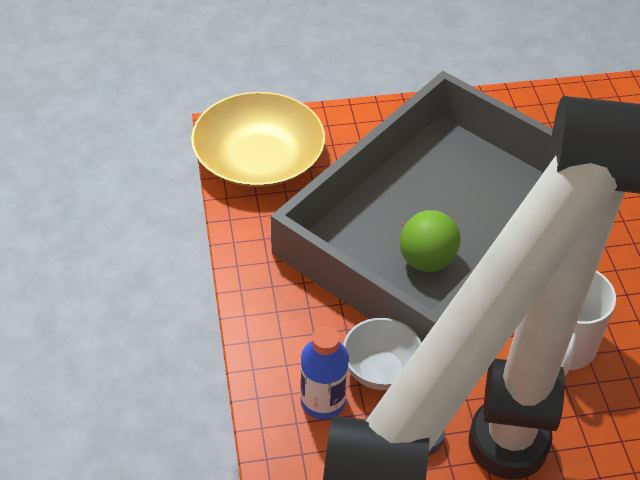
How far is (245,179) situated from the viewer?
59.06 inches

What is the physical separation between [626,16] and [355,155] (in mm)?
1825

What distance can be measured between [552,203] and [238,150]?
31.04 inches

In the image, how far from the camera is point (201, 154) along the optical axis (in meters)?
1.502

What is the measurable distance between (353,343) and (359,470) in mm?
509

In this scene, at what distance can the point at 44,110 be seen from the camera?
8.818 ft

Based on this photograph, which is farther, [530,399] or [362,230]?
[362,230]

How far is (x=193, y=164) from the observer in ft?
8.445

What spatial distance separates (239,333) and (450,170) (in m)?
0.409

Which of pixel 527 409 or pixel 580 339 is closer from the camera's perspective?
pixel 527 409

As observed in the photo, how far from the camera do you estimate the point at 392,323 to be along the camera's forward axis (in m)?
1.303

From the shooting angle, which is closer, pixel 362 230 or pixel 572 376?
pixel 572 376

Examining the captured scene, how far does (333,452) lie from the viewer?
2.616 feet

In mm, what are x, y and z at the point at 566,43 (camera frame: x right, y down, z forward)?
(675, -538, 2907)

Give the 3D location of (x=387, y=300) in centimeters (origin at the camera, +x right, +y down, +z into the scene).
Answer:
(8.3, 7.4, 129.9)

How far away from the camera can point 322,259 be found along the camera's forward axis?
1343mm

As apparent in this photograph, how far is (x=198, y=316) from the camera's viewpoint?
2.277 metres

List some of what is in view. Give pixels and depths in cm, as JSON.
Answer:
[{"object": "bowl", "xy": [258, 138], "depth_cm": 155.9}]
